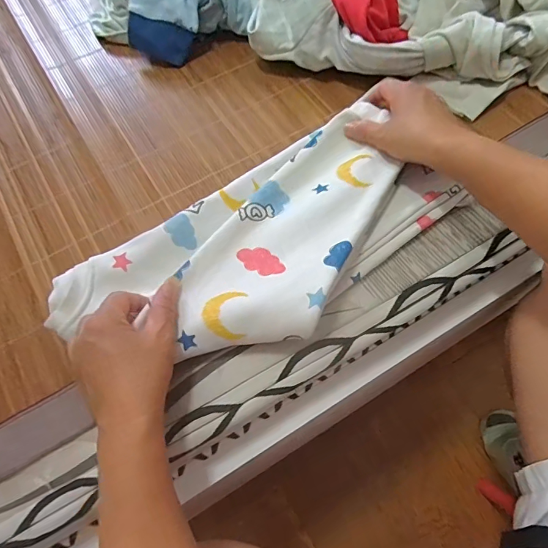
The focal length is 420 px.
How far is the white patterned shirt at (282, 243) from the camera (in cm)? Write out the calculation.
Endpoints: (48, 316), (387, 115)
Actual size ≈ 38.3 cm
Size in the image = √((387 - 48)² + (316 - 115)²) = 394 px
Distance = focal length × actual size / size in the image = 420 × 38.3 / 394 = 40.8 cm
